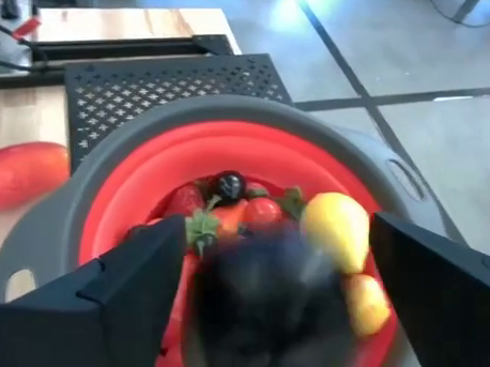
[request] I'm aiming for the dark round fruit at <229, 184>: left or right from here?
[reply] left
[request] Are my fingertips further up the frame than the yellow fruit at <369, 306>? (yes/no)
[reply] yes
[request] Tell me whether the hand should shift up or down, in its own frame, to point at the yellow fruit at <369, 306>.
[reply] down
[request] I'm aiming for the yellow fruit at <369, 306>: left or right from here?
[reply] right
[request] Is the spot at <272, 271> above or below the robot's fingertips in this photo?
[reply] below
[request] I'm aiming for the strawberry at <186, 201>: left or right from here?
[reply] left
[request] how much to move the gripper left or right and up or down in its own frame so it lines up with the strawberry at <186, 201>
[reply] left 5.5 centimeters / down 4.5 centimeters
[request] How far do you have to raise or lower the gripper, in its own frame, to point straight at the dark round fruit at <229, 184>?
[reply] down 3.4 centimeters
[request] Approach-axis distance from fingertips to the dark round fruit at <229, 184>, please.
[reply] 12.0 centimeters
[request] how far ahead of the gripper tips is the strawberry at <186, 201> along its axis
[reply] 11.8 centimeters
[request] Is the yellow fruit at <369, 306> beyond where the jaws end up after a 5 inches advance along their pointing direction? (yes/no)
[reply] no
